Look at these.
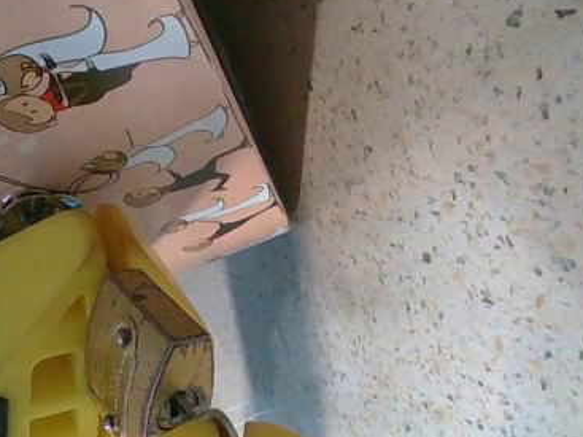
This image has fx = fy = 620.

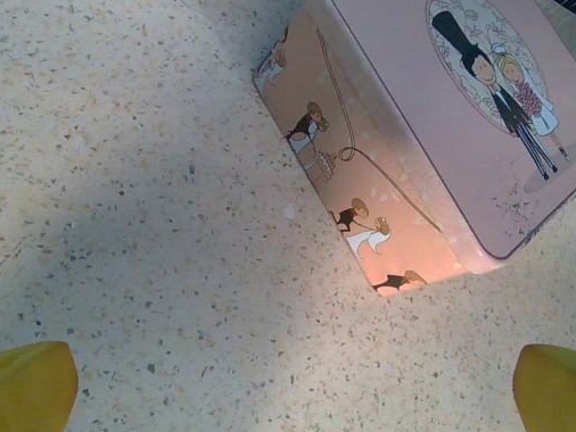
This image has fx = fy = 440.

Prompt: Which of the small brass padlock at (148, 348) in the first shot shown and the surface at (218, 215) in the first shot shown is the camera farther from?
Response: The surface at (218, 215) in the first shot shown.

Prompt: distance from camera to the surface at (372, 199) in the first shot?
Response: That's 194 mm.

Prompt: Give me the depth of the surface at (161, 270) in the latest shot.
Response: The camera is 219 mm from the surface at (161, 270) in the latest shot.

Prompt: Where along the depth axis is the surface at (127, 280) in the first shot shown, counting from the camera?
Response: Around 112 mm.

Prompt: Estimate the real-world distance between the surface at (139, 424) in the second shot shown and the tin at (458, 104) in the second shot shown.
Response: My estimate is 227 mm.

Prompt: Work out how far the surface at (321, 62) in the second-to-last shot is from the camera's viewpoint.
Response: That's 202 mm.

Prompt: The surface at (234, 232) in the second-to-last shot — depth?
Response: 222 mm or so.

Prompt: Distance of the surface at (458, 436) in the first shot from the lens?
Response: 183 mm.

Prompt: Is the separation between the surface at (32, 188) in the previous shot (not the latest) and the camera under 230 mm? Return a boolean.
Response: True

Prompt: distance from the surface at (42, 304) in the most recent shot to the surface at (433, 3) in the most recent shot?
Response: Straight line: 271 mm.

